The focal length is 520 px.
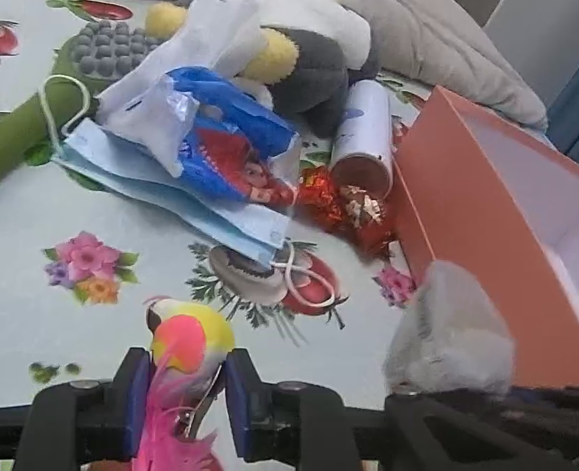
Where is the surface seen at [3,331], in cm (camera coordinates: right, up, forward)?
(-14.6, -5.0, 23.8)

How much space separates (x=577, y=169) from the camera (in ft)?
1.885

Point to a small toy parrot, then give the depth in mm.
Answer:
[190,338], 153 mm

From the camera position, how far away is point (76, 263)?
0.962 feet

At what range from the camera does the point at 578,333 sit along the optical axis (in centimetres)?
27.3

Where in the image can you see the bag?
(447,332)

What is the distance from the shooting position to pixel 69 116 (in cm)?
35.6

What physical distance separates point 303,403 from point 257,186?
12.29 inches

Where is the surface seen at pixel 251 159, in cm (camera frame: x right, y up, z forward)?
(-2.9, 5.9, 40.2)

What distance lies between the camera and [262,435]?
0.330 feet

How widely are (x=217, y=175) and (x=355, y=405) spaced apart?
184mm

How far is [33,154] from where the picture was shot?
0.339 metres

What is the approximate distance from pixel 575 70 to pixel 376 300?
2501 mm

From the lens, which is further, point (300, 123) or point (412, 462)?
point (300, 123)

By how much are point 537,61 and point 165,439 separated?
98.68 inches

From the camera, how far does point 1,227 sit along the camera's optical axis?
282mm

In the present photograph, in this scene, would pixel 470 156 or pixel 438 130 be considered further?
pixel 438 130

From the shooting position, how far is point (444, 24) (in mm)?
1065

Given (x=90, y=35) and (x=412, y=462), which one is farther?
(x=90, y=35)
